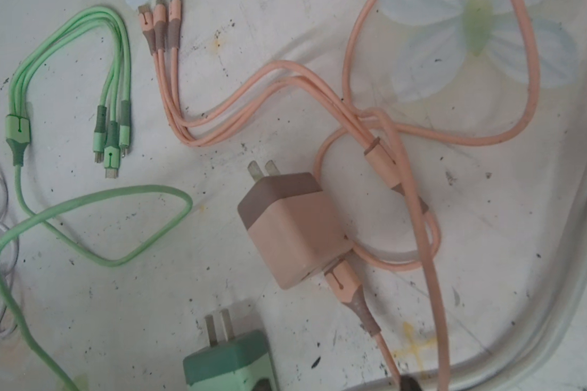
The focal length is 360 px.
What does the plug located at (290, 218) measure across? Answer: 4.5 centimeters.
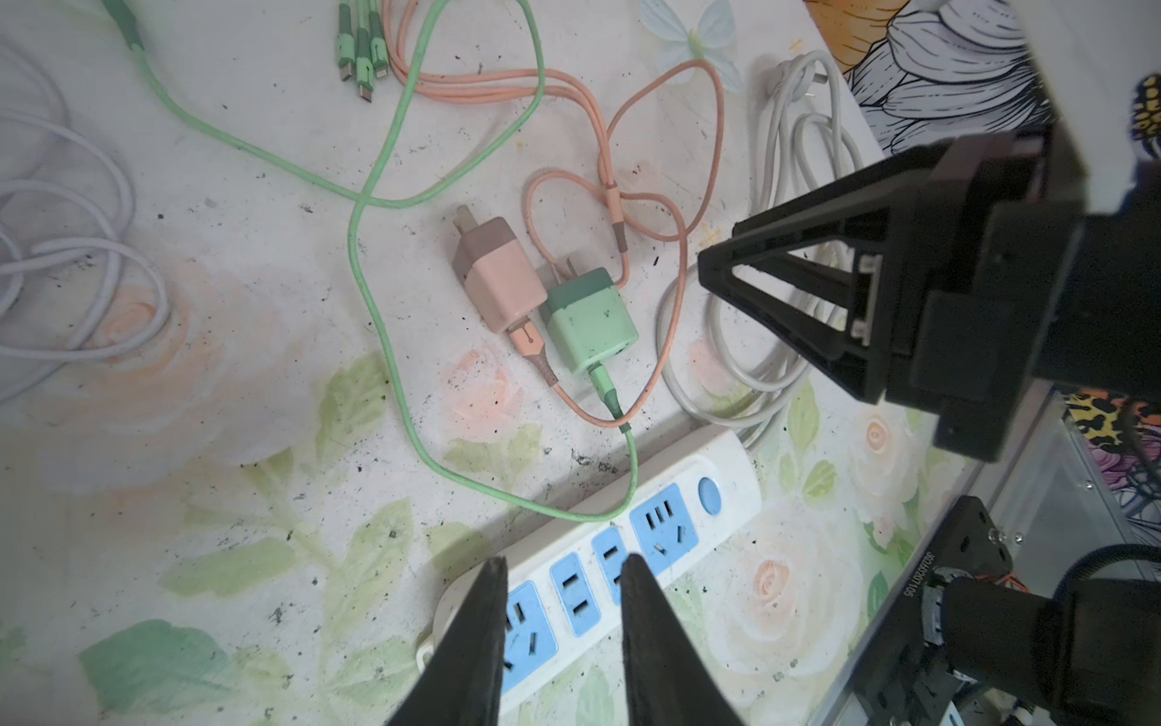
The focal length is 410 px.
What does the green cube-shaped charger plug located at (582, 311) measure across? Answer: 4.5 centimeters.
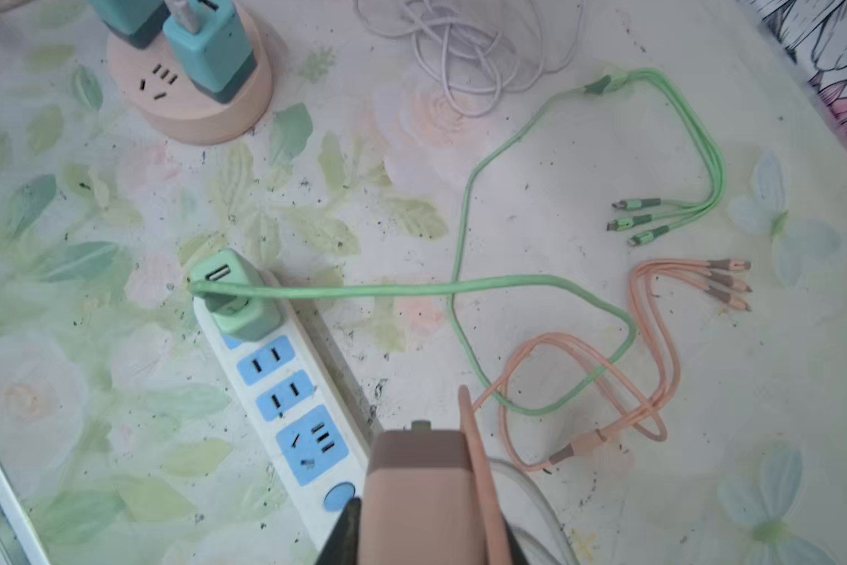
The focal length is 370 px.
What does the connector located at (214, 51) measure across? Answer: 4.3 centimeters.
